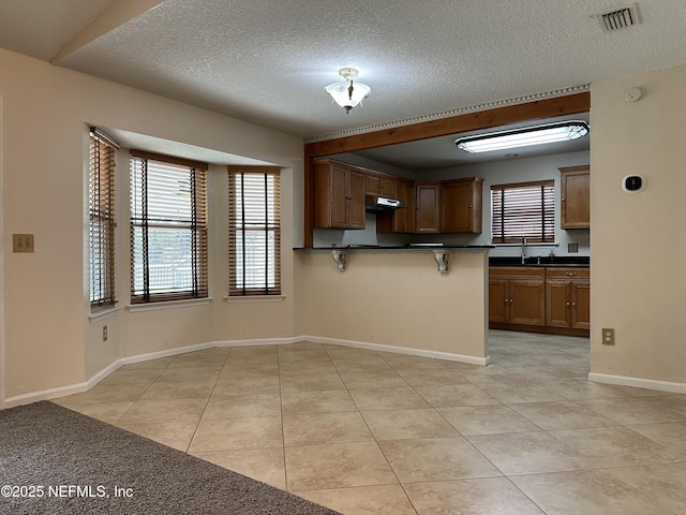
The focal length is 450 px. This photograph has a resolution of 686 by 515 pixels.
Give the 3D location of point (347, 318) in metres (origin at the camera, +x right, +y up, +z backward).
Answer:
(0.05, -0.68, -5.00)

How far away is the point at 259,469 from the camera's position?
2.09 metres

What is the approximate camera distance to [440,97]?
3873 millimetres

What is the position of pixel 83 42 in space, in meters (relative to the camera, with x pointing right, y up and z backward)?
(-1.66, 1.37, -2.85)

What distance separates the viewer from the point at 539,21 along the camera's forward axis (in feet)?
8.55

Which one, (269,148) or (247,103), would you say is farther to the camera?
(269,148)

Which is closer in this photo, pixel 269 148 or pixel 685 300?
pixel 685 300

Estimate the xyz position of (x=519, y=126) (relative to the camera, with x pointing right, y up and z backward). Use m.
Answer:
(1.85, 1.38, -4.69)

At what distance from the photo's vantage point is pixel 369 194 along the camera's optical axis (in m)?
5.88

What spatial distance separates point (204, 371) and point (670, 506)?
3.26m

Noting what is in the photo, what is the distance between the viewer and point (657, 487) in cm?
190

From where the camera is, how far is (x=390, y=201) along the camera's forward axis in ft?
19.9

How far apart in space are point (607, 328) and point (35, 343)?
13.9ft

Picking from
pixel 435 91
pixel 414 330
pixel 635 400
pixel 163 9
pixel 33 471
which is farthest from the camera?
pixel 414 330

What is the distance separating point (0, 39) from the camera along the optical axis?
281 cm

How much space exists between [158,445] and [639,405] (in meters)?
3.01

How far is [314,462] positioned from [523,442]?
112 centimetres

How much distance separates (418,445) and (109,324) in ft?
9.47

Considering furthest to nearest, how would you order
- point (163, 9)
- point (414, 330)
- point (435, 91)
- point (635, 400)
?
point (414, 330) → point (435, 91) → point (635, 400) → point (163, 9)

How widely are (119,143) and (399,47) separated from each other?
2607mm

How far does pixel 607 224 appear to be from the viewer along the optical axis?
3.50 m

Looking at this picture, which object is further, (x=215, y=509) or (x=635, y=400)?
(x=635, y=400)

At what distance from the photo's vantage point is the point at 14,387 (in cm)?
299
